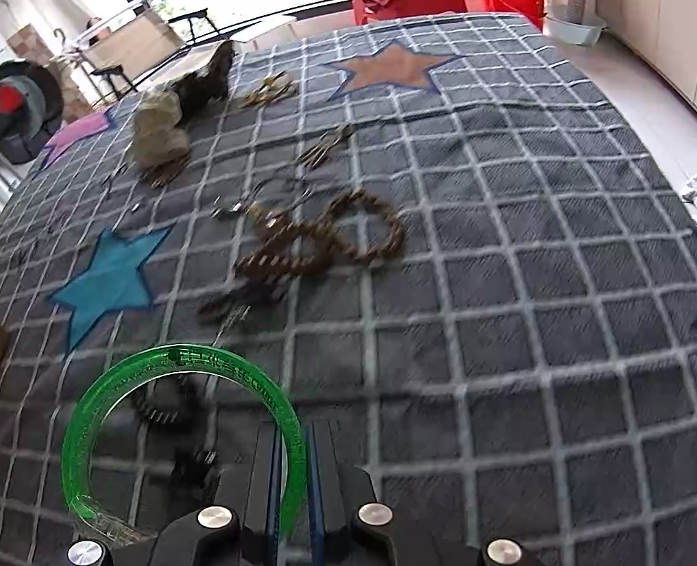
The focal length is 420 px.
The surface at (x=149, y=31) sits 56.7 inches from the camera.
The surface at (x=86, y=215) lies at roughly 14.3 inches from the camera.
The surface at (x=549, y=153) appears at a camera distance of 10.9 inches.
The segment joining the surface at (x=549, y=153) and the surface at (x=86, y=215) has a length of 16.5 inches.
Seen from the camera, the surface at (x=463, y=44) lies at a depth of 16.2 inches.
Of the surface at (x=203, y=361) and the surface at (x=330, y=403), the shallower in depth is the surface at (x=203, y=361).
